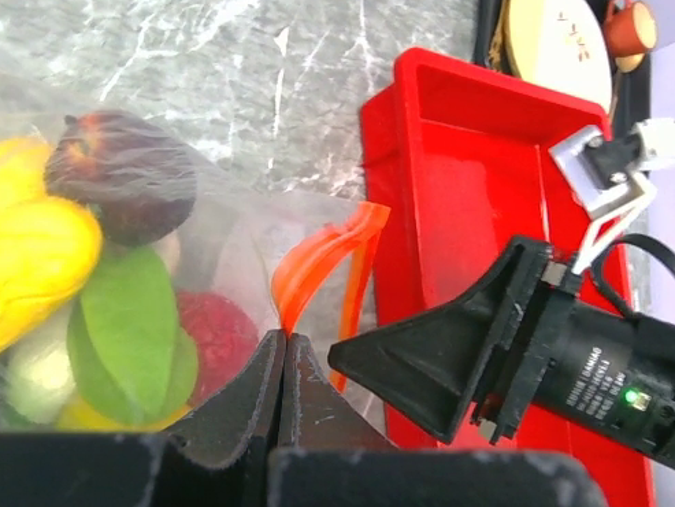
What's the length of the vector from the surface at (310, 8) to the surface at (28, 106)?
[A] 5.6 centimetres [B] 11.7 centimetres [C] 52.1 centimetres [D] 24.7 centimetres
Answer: [D]
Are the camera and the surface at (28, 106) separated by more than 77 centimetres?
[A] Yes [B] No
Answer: [B]
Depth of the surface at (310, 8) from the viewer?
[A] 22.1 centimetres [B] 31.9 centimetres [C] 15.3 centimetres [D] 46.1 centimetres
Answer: [D]
